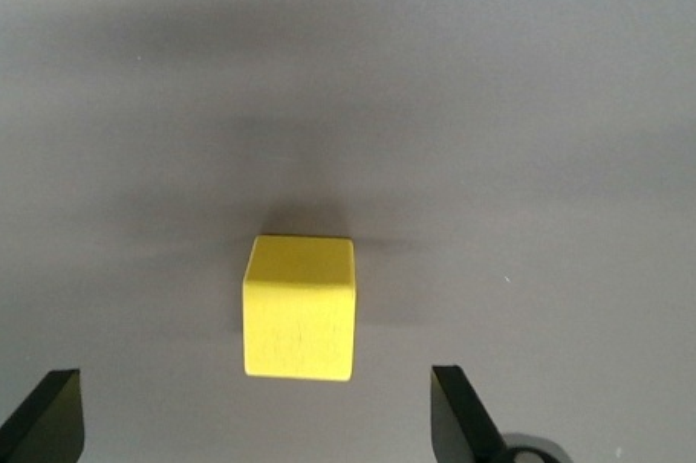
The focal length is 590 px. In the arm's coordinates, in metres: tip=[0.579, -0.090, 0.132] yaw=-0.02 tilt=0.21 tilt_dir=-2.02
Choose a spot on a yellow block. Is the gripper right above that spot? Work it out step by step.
Yellow block: at (300, 289)
Going straight down, the gripper lands at: (295, 199)
Offset right in the image ~ 0.006 m
Offset up in the image ~ -0.023 m
Image right, in the arm's axes = (cos(yaw), sin(yaw)) = (cos(-0.02), sin(-0.02)) = (1.000, -0.020)
Image up, in the arm's axes = (-sin(yaw), cos(yaw)) = (0.020, 1.000)
Move = offset right * image right + offset up * image up = 0.006 * (1.000, -0.020) + (-0.023) * (0.020, 1.000) = (0.006, -0.023) m
New position = tip + move = (0.579, -0.090) + (0.006, -0.023) = (0.585, -0.113) m
Distance to move = sqrt(0.006**2 + (-0.023)**2) = 0.024 m
Lined up (within 0.02 m)? 0.024 >= 0.02, so no
